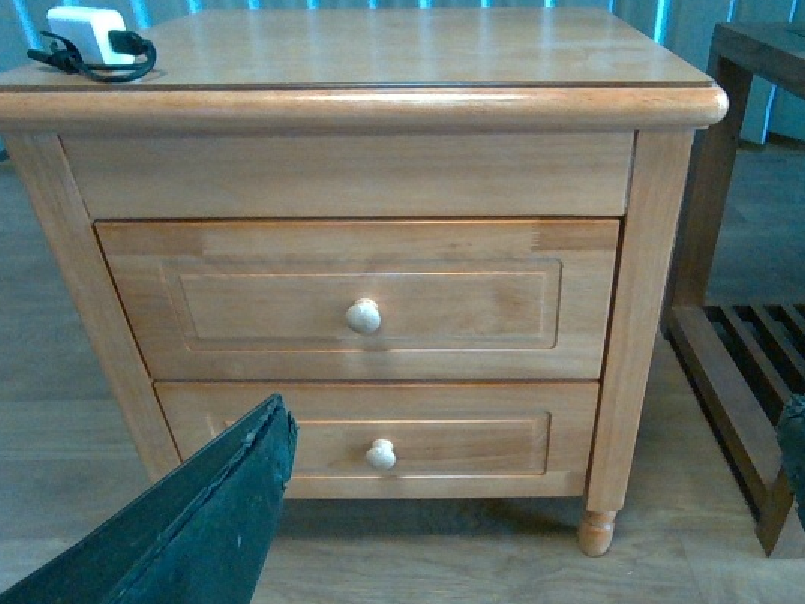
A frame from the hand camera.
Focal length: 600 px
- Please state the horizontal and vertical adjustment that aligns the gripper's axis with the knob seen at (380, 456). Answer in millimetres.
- Go 89 millimetres left and 321 millimetres down.
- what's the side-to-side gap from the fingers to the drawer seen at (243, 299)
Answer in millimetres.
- 180 millimetres left, approximately.
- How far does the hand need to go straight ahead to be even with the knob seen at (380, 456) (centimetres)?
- The knob seen at (380, 456): 29.0 centimetres.
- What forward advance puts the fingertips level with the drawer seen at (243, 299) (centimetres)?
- The drawer seen at (243, 299): 30.0 centimetres.
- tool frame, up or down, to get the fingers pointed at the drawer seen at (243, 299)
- Move the gripper down.
